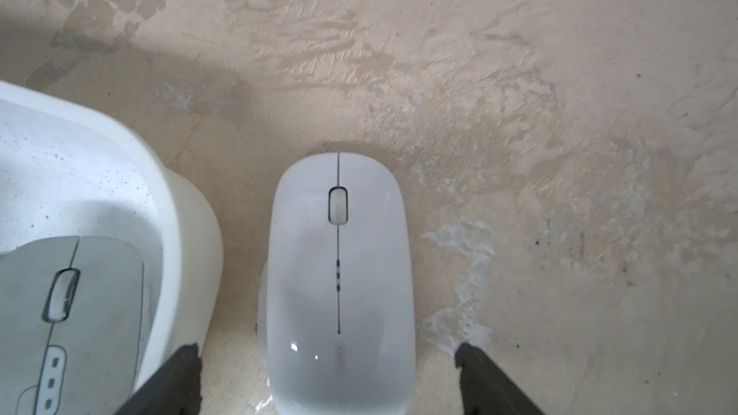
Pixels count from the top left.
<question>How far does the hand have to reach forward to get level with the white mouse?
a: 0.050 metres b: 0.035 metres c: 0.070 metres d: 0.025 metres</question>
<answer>b: 0.035 metres</answer>
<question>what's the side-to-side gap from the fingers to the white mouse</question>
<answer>Right 0.002 metres.</answer>
